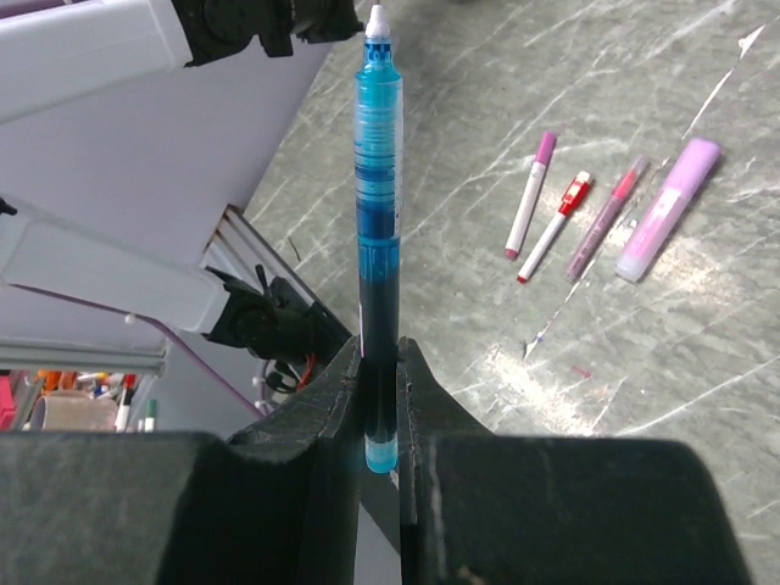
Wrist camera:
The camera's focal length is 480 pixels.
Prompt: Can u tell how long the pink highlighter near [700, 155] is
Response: 4.7 inches

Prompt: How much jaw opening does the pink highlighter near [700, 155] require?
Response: 0.9 inches

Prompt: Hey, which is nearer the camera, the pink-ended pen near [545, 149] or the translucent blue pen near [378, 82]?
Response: the translucent blue pen

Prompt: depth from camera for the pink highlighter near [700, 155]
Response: 14.1 inches

